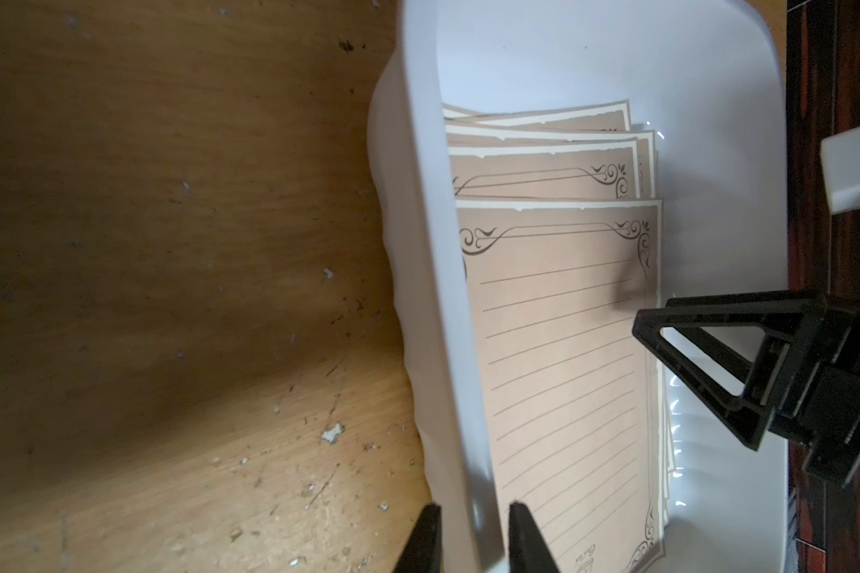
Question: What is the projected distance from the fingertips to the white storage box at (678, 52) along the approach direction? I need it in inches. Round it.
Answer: It's 6 in.

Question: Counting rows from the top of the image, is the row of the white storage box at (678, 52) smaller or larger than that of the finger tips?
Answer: The row number is smaller for the white storage box at (678, 52).

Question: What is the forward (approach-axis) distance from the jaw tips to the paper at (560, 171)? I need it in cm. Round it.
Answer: Something like 13 cm.

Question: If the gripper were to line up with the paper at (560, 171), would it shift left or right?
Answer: Right, no doubt.

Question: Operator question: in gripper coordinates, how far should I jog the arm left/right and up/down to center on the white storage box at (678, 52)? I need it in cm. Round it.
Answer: You'd move 10 cm to the right and 12 cm up.

